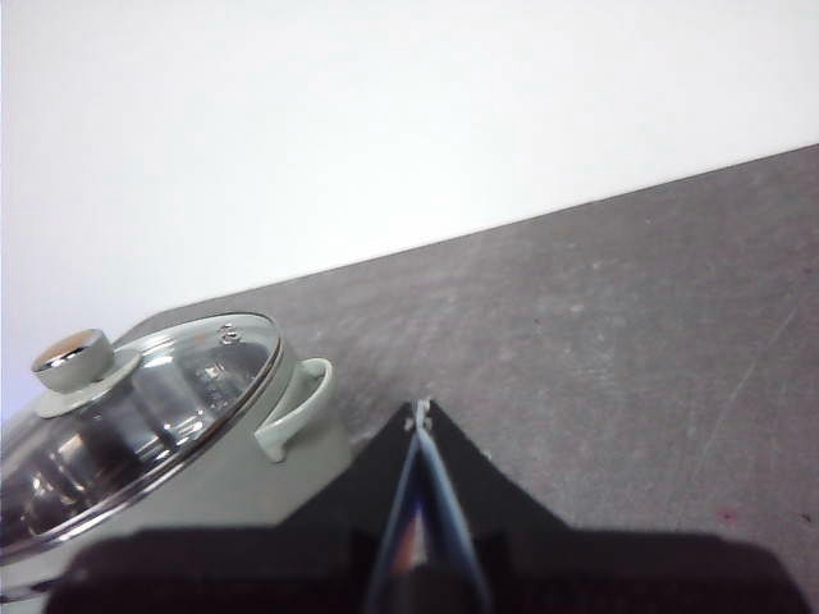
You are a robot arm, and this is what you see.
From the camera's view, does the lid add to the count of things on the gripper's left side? yes
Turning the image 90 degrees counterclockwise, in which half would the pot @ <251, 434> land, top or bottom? bottom
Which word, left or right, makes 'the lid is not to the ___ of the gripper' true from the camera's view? right
